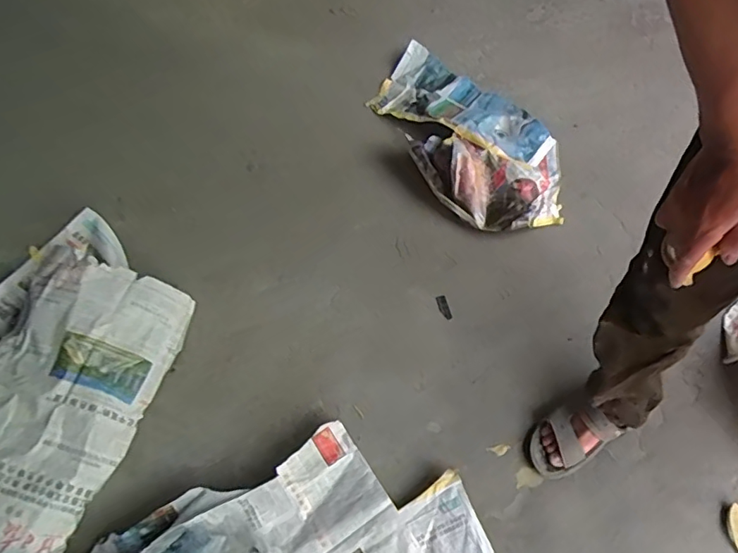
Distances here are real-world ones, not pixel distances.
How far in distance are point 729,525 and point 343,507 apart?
64.7 centimetres

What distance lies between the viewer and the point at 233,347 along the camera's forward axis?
1.086 meters

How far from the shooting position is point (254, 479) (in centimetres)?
98.3

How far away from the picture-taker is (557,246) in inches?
44.03

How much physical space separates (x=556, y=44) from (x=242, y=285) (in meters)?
1.122

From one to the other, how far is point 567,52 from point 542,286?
2.578ft

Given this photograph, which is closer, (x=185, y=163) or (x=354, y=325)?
(x=354, y=325)

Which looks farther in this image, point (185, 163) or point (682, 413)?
point (185, 163)

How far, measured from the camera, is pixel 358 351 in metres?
1.056

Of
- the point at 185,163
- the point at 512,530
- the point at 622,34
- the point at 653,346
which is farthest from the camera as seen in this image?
the point at 185,163

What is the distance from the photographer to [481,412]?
3.199 ft

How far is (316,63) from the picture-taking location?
1.667m

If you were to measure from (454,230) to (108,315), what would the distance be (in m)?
0.703

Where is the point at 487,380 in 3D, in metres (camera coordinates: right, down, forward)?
(0.236, 0.205, 1.003)

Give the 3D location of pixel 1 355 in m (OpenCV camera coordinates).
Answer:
(-0.629, 0.137, 0.965)

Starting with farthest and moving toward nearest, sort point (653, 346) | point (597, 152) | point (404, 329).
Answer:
point (597, 152), point (404, 329), point (653, 346)

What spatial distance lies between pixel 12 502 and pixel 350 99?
1416mm

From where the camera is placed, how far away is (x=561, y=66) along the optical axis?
1.416 meters

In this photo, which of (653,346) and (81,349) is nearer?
(653,346)

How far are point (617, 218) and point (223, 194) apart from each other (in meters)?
1.179

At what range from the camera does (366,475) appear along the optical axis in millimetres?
921

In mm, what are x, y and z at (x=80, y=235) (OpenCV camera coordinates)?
(-580, -83, 1125)

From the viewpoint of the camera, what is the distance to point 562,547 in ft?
2.761
